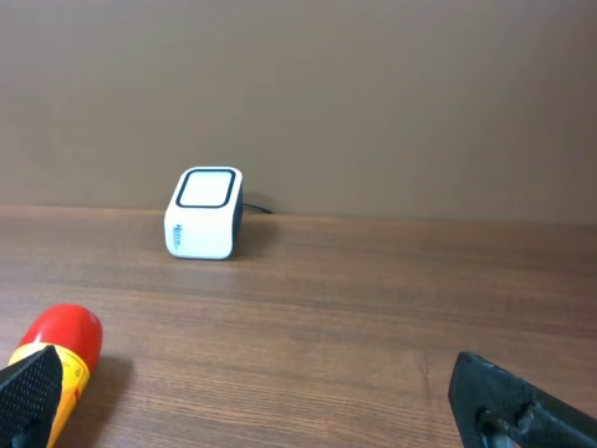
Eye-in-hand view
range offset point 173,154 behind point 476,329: 224 mm.
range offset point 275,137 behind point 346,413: 291 mm.
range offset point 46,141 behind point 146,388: 313 mm.
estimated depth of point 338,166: 609 mm.
